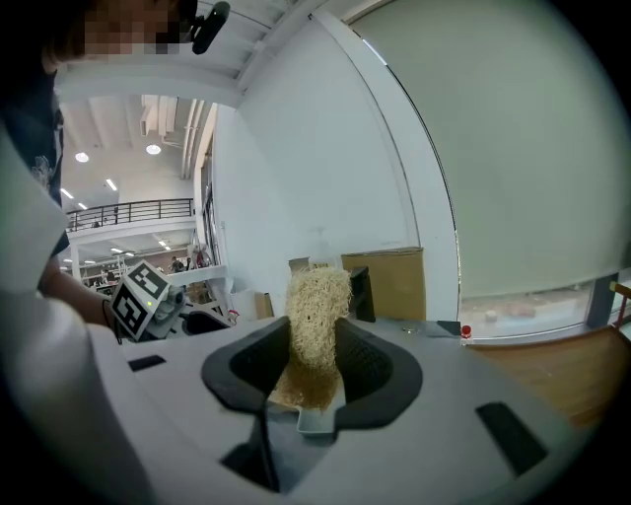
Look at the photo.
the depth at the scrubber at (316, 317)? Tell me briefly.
Estimated at 3.8 inches.
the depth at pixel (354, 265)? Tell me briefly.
Estimated at 19.5 inches.
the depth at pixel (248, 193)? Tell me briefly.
Estimated at 43.0 inches.
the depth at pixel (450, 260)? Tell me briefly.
Estimated at 12.0 inches.
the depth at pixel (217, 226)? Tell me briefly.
Estimated at 74.2 inches.
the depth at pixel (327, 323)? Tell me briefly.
Estimated at 3.7 inches.
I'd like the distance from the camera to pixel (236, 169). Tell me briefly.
About 49.8 inches.
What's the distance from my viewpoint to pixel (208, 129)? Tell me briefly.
That's 117.3 inches.
